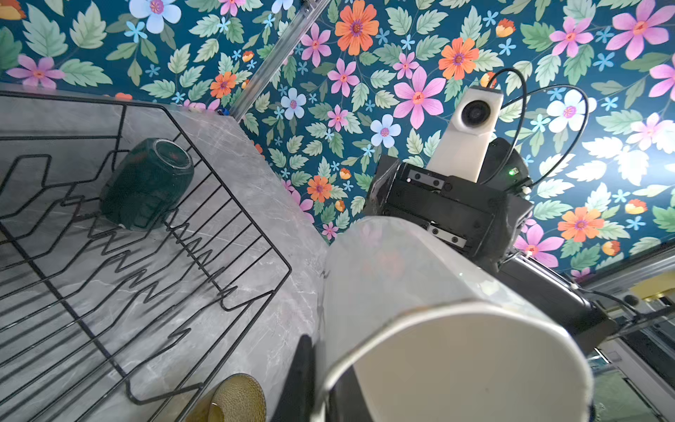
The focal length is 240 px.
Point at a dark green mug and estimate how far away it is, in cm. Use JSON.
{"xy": [146, 186], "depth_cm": 29.6}
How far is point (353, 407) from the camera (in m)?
0.060
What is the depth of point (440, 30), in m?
0.611
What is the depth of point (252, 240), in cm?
54.4
